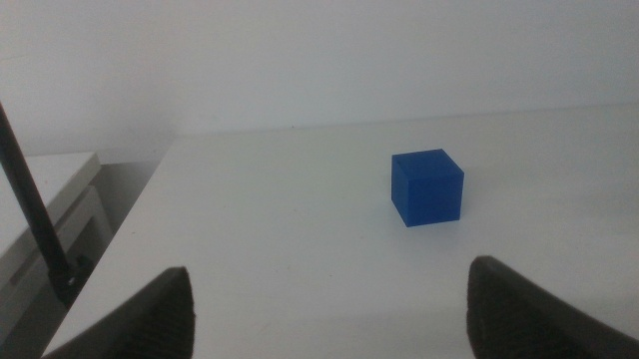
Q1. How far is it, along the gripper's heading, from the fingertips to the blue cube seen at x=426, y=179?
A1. ~0.265 metres

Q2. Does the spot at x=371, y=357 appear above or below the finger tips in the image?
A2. below

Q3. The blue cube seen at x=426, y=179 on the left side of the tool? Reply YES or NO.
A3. NO

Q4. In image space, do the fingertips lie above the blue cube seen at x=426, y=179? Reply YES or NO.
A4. NO

